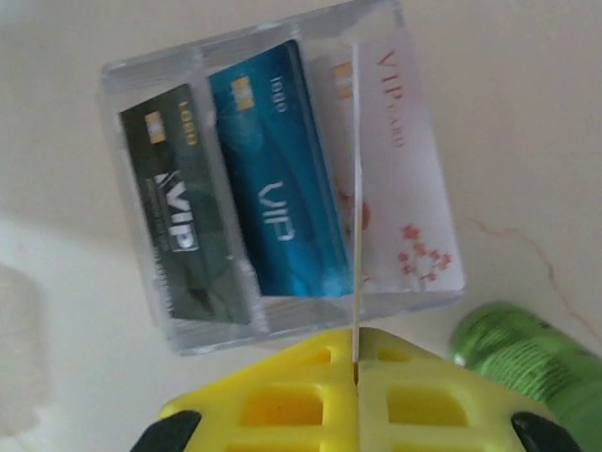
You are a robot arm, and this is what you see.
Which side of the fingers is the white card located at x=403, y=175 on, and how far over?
1.6 centimeters to the right

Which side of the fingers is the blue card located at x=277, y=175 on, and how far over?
2.7 centimeters to the left

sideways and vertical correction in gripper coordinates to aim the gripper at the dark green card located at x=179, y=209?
6.5 centimeters to the left, 2.3 centimeters down

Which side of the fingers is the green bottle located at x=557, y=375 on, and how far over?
6.5 centimeters to the right

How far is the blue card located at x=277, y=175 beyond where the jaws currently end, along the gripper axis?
around 8.7 centimeters

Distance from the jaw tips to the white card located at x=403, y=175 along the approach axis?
around 7.9 centimeters

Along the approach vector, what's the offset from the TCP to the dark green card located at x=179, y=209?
around 9.1 centimeters

